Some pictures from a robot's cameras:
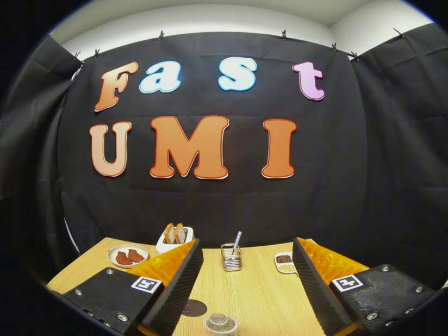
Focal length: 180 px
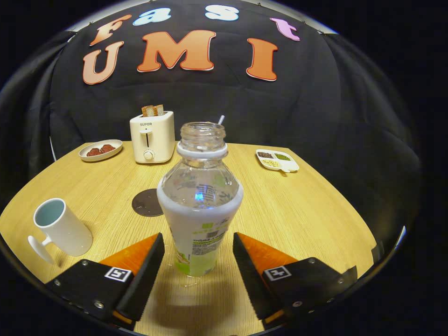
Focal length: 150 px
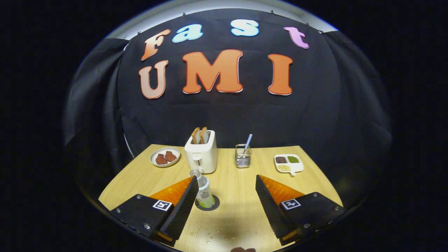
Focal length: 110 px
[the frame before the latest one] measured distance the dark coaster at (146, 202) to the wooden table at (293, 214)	33cm.
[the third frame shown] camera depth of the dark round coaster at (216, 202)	33cm.
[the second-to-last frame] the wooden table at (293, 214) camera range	31cm.
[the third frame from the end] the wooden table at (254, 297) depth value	42cm.
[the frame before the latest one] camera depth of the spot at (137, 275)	6cm.
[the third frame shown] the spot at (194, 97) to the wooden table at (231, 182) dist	56cm.
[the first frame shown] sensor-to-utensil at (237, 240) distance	66cm.
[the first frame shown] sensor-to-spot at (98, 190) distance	81cm.
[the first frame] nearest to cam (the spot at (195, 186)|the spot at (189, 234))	The spot at (189, 234).
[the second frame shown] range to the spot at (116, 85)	51cm.
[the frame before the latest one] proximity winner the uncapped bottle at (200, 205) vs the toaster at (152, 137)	The uncapped bottle.
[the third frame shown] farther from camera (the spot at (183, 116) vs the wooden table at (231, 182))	The spot at (183, 116).
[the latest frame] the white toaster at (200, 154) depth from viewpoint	44cm.
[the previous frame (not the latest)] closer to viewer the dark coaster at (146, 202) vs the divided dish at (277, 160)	The dark coaster.
